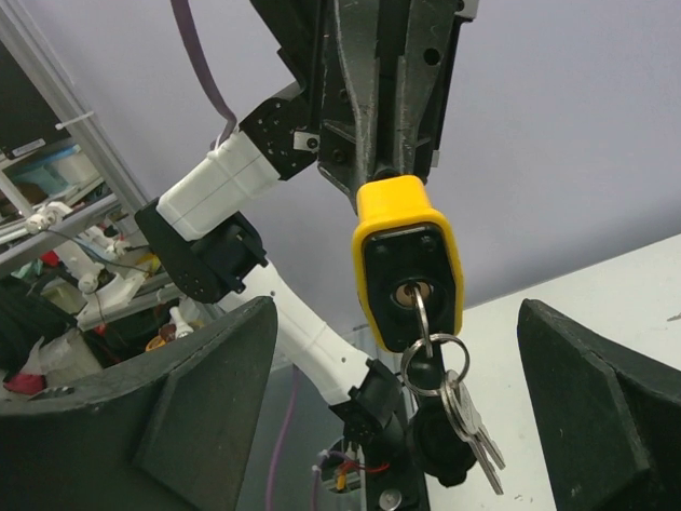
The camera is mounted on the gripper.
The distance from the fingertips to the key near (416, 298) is 0.020 m.
